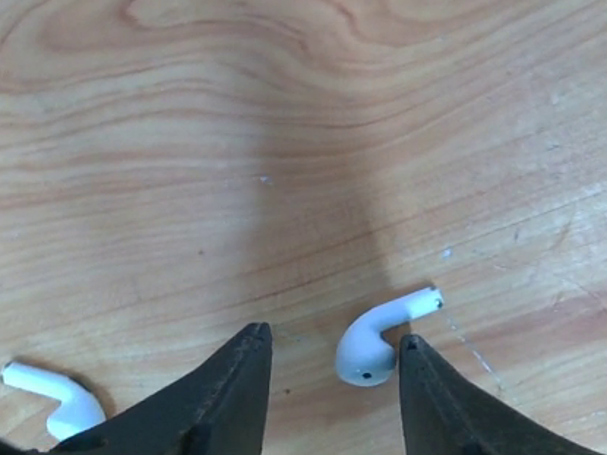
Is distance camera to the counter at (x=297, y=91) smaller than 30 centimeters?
yes
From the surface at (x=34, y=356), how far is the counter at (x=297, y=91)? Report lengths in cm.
10.4 centimeters
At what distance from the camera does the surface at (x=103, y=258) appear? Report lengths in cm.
15.3 centimeters
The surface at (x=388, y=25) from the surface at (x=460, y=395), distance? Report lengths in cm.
8.4 centimeters
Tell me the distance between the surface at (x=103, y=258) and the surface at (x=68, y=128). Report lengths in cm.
3.4 centimeters
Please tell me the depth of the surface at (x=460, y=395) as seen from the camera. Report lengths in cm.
9.5 centimeters
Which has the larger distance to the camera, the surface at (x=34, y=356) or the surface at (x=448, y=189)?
the surface at (x=34, y=356)
